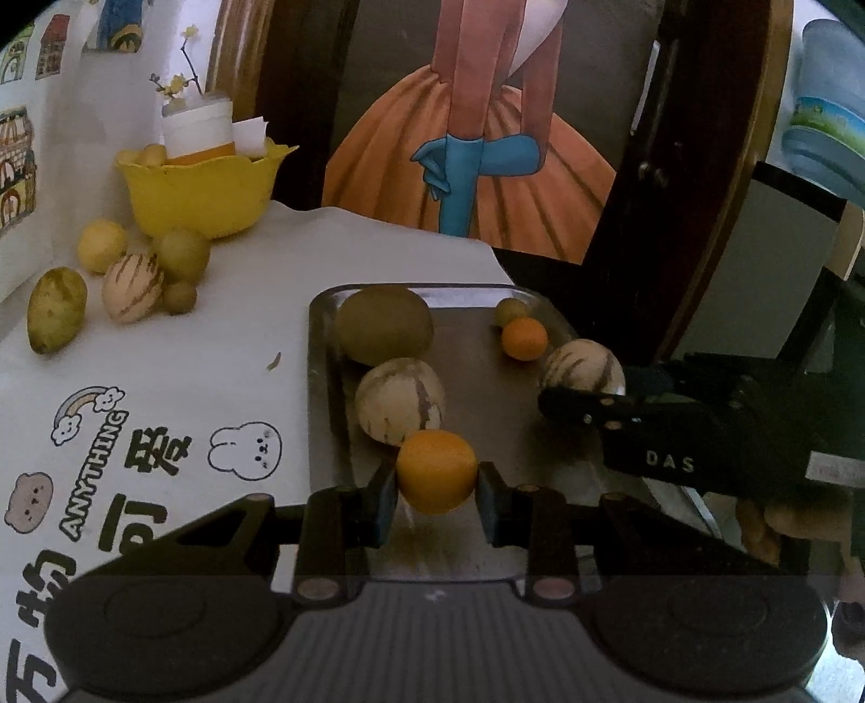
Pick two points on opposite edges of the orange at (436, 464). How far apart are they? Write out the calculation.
True size ~ 3.2 cm
Edges: (436, 429), (436, 514)
Apparent size = 514 - 429 = 85 px
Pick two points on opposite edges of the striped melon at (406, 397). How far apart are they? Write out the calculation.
True size ~ 4.5 cm
Edges: (358, 419), (440, 382)
Apparent size = sqrt((440 - 358)**2 + (419 - 382)**2) = 90 px
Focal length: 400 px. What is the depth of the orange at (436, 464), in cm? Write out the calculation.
Depth = focal length * true size / apparent size = 400 * 3.2 / 85 = 15.1 cm
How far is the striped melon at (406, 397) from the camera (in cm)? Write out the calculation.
Depth = focal length * true size / apparent size = 400 * 4.5 / 90 = 20.0 cm
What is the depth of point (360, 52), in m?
0.53
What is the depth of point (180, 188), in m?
0.29
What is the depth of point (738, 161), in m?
0.52
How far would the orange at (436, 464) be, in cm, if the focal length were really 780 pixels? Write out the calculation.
Depth = focal length * true size / apparent size = 780 * 3.2 / 85 = 29.4 cm
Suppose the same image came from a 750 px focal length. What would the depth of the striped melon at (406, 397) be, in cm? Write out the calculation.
Depth = focal length * true size / apparent size = 750 * 4.5 / 90 = 37.5 cm
